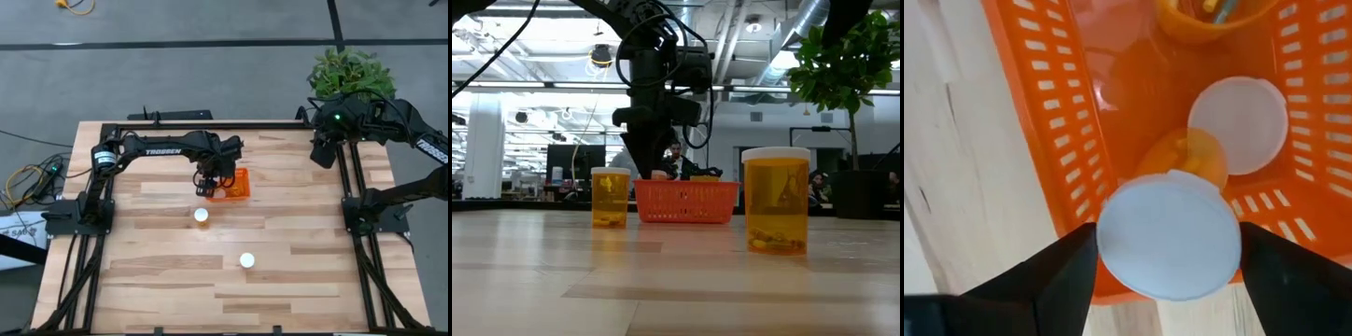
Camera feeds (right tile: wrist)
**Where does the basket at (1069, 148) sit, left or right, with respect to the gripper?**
left

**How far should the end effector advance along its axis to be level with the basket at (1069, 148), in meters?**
0.023 meters

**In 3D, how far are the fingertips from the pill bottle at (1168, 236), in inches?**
0.8 inches

